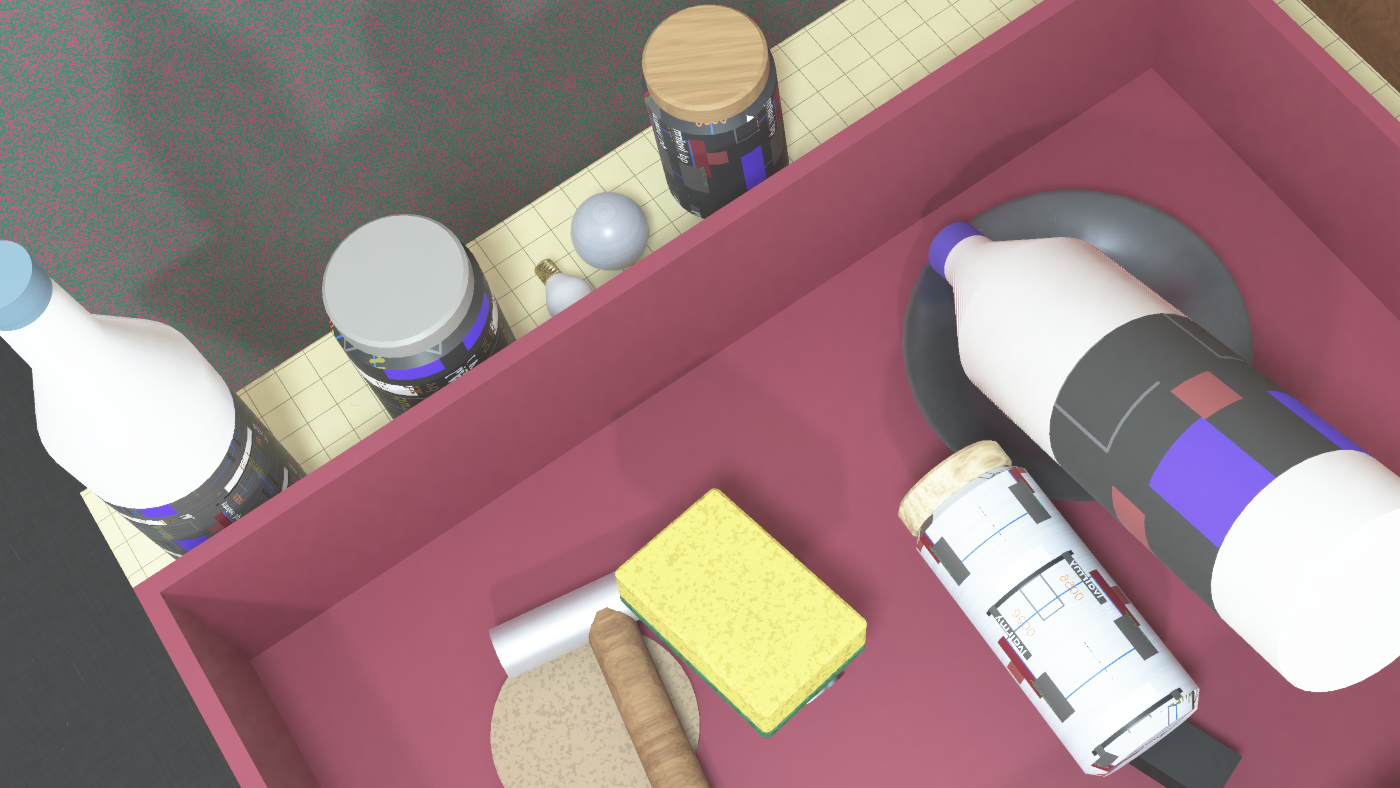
<question>Give the 3D distance separating the hammer @ (619, 668) and the jar @ (411, 308).</question>
<answer>Roughly 19.9 cm in a straight line.</answer>
<question>Say whether the block @ (1188, 760) is located less than 200 cm from the camera that shot this. Write 1 for yes and 0 for no.</question>
<answer>1</answer>
<question>The jar @ (411, 308) is less than 100 cm from camera, true? Write 1 for yes and 0 for no.</question>
<answer>1</answer>
<question>I'd like to know the distance between the surface at (1033, 741) and the sponge @ (741, 611).</question>
<answer>They're about 16.8 cm apart.</answer>
